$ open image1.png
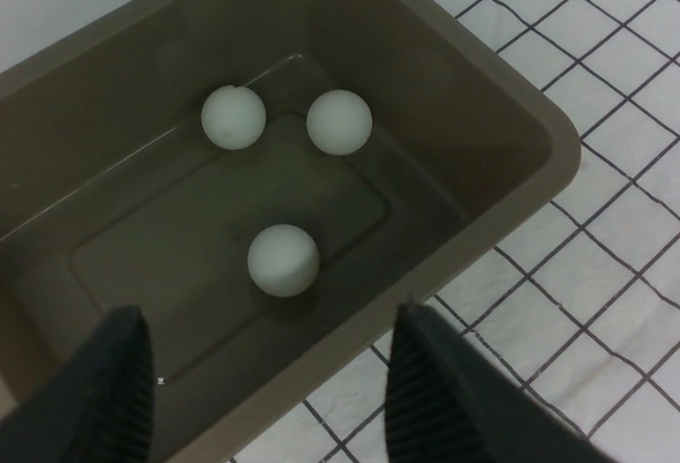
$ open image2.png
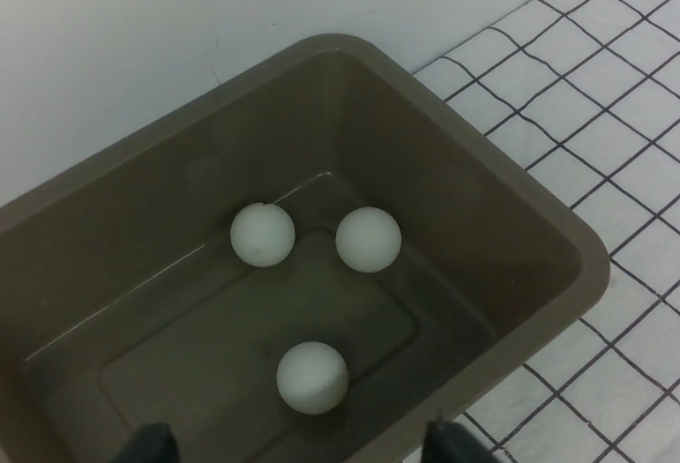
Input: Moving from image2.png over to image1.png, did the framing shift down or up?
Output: down
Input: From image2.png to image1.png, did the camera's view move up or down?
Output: down
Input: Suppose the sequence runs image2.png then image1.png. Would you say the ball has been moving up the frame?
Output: yes
